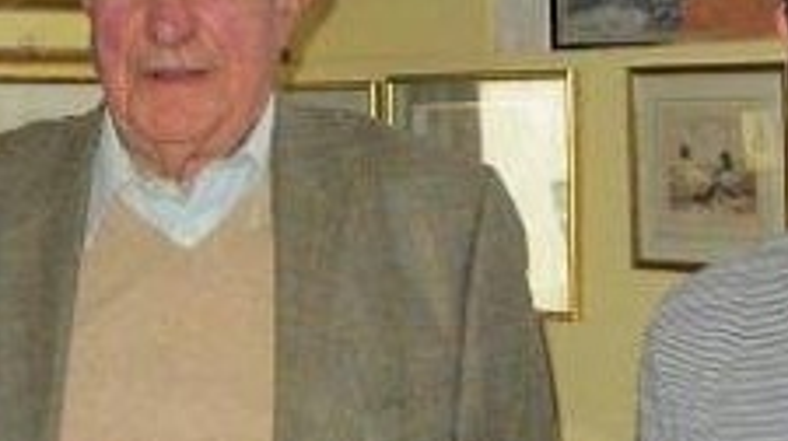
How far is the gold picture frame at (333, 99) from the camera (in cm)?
392.8
